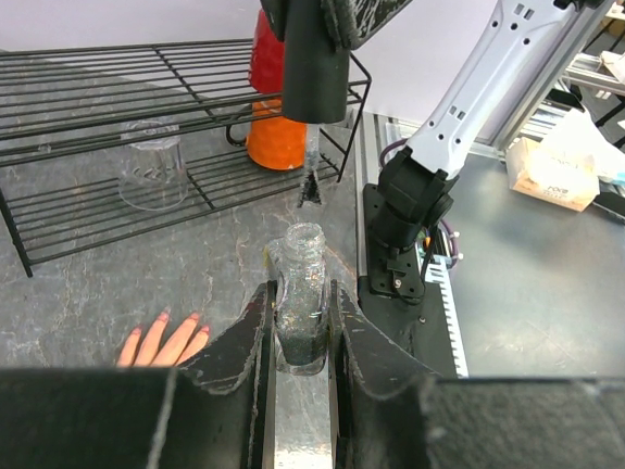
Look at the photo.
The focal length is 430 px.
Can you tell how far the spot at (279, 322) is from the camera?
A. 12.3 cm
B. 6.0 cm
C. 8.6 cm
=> A. 12.3 cm
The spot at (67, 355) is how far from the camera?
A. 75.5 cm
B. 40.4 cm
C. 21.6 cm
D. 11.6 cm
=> B. 40.4 cm
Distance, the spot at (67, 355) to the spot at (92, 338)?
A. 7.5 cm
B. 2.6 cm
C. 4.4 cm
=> B. 2.6 cm
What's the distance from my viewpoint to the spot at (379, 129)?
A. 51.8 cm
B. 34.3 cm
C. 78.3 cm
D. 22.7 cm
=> C. 78.3 cm
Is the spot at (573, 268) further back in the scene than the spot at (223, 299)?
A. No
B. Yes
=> B. Yes
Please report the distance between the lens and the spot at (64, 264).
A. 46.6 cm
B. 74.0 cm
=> A. 46.6 cm
